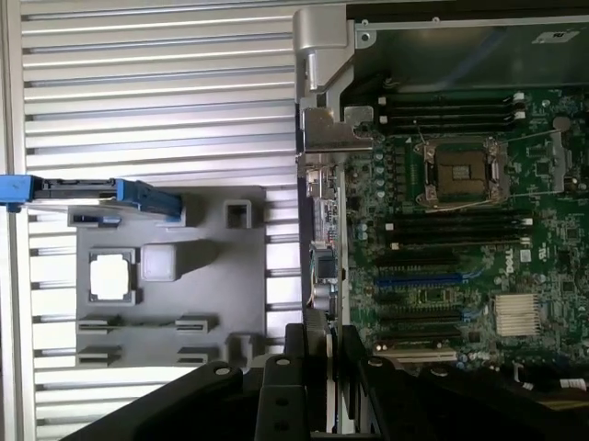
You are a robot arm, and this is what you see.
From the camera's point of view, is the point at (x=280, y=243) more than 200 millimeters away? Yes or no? Yes
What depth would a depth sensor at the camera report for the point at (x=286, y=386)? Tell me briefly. From the viewpoint of this photo, the point at (x=286, y=386) is 92 millimeters away.
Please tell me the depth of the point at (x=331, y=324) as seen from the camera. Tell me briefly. From where the picture was taken, the point at (x=331, y=324) is about 140 millimeters away.
